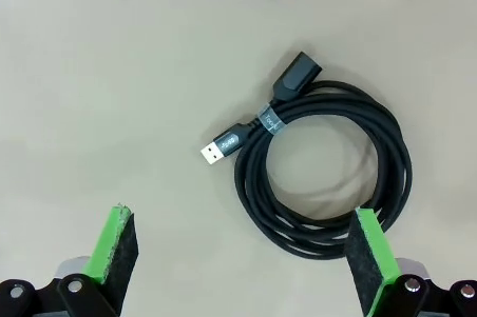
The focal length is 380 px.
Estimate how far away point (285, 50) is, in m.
0.242
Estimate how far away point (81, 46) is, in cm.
24.6
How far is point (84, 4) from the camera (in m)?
0.237
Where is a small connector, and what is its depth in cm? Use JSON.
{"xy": [303, 70], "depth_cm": 23.3}
